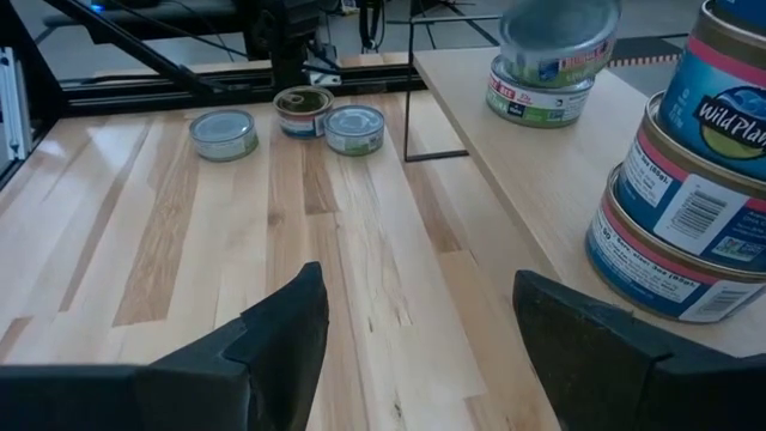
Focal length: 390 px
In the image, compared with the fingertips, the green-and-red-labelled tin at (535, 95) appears higher.
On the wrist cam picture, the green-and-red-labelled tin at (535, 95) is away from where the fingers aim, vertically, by 4.1 cm up.
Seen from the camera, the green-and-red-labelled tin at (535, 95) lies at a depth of 30.5 cm.
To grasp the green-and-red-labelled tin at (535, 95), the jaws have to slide right.
